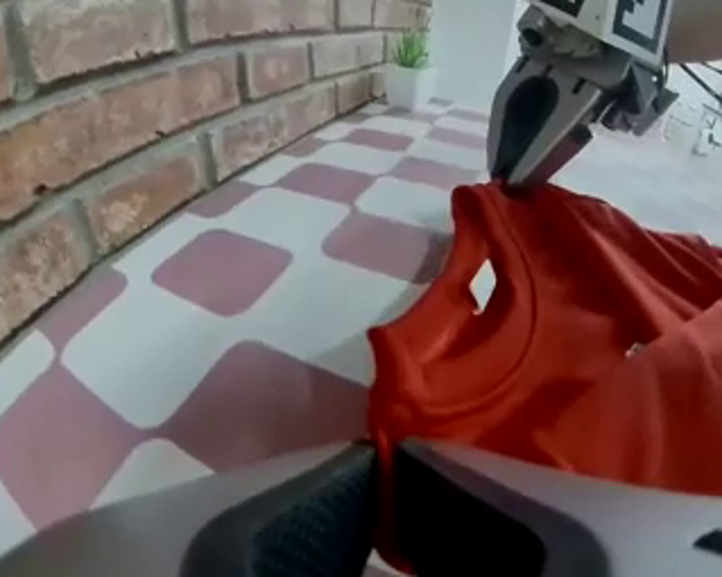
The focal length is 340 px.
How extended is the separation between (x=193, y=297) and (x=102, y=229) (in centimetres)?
9.1

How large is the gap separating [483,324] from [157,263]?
0.213 metres

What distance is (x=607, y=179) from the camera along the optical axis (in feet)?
1.199

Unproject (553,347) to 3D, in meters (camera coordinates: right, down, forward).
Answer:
(0.103, 0.032, 0.168)

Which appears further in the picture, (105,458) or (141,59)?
(141,59)

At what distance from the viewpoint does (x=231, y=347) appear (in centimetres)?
17.5

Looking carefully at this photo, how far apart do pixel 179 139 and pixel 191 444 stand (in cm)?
22.6

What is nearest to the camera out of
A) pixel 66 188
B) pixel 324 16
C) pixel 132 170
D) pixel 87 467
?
pixel 87 467

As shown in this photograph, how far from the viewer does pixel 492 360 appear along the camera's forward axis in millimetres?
157

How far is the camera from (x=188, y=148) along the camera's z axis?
0.254 m

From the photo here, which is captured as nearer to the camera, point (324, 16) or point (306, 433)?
point (306, 433)

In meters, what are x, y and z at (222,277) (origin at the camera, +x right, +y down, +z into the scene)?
(-0.088, -0.007, 0.213)

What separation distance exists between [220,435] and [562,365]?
0.169 meters

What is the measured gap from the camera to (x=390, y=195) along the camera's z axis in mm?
297

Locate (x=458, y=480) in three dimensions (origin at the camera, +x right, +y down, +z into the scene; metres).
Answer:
(0.025, 0.051, 0.081)

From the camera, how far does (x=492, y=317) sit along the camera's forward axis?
0.577 feet

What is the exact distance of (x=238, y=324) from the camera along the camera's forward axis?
0.186 meters

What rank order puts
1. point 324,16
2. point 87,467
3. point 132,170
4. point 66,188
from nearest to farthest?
point 87,467 < point 66,188 < point 132,170 < point 324,16

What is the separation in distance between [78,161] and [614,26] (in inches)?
13.26

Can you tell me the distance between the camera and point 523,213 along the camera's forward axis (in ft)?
0.763

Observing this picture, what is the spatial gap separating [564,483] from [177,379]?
166mm

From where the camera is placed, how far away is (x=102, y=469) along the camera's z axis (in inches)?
4.81

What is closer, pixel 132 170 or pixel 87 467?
pixel 87 467
